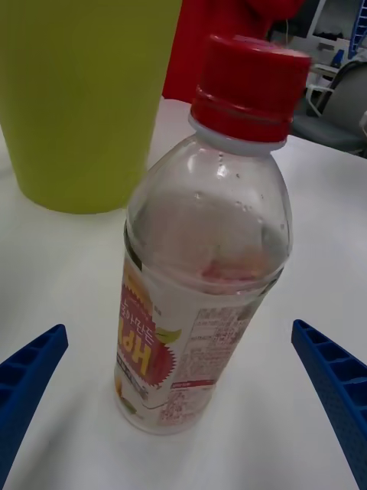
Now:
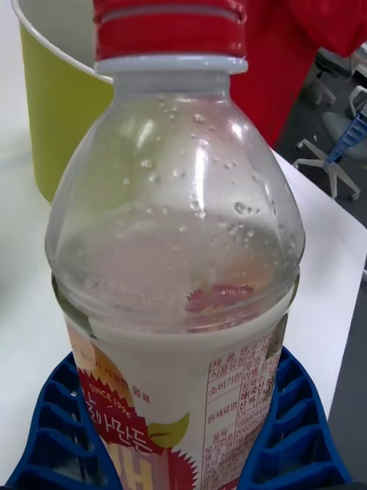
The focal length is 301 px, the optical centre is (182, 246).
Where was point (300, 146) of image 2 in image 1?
hidden
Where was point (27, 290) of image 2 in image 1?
[36, 300]
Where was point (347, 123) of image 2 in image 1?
[314, 120]
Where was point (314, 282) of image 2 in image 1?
out of view
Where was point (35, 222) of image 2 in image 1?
[30, 227]
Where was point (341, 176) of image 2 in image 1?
hidden
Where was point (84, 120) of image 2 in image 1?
[54, 35]
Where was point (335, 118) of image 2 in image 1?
[300, 119]
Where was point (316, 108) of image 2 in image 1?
hidden
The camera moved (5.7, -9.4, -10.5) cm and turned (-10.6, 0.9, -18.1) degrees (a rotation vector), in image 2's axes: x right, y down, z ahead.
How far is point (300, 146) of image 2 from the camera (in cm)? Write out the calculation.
In image 1: hidden, so can't triangulate
Estimated depth ≈ 267.2 cm
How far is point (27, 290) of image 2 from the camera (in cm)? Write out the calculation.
In image 1: (36, 300)
Lens distortion: small
With the camera's turn undone = (36, 300) rotated by (10.6, -0.9, 18.1) degrees = (30, 196)
Parallax in y = 196 − 290 = -94 px
Pixels from centre = 196 − 246 = -50 px
Depth = (focal length × move down − pixels from centre × move ahead) / parallax = (301 × (-9.4) − (-50) × (-10.5)) / (-94) = (-2829.4 − 525) / (-94) = -3354.4 / (-94) = 35.7 cm
